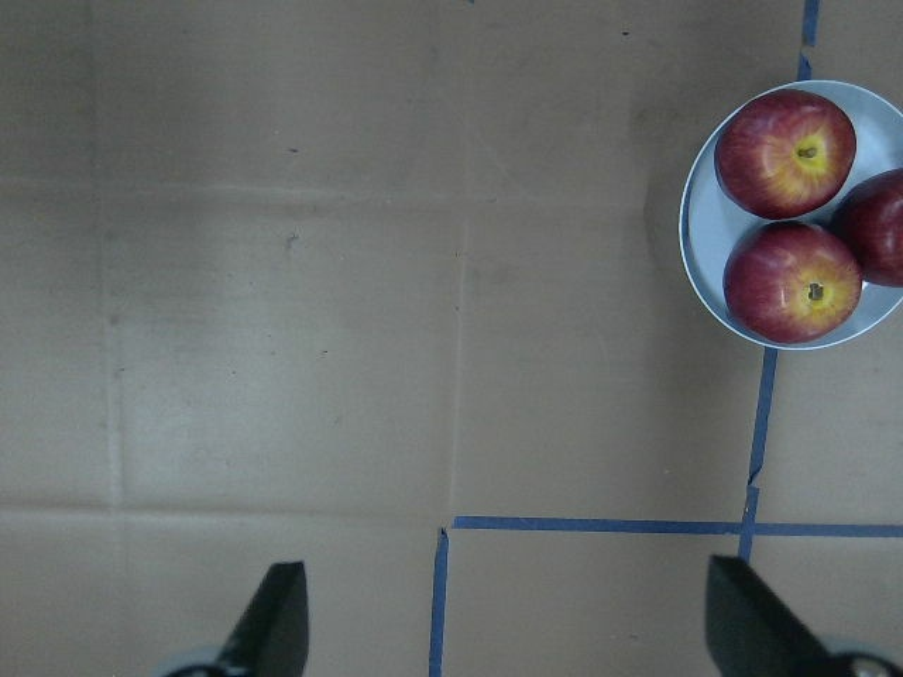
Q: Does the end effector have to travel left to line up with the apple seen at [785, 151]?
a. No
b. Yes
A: a.
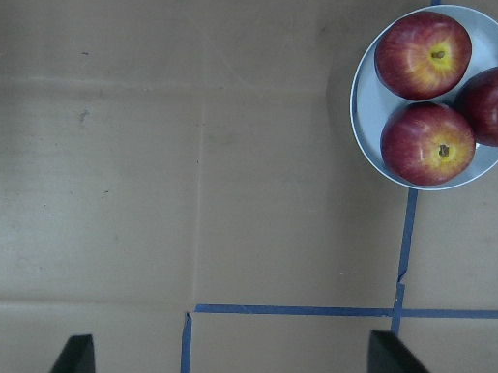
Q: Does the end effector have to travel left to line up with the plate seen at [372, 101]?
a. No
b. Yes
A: a.
